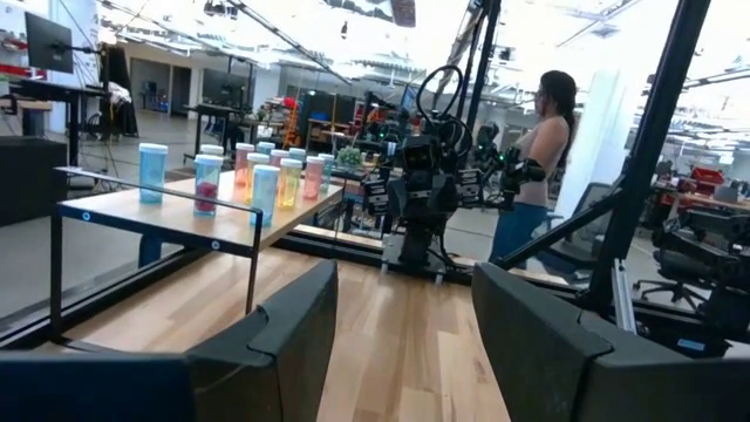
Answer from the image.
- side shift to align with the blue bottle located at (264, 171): Left 0.13 meters
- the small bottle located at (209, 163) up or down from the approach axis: Down
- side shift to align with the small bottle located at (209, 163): Left 0.18 meters
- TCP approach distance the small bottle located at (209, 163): 0.28 meters
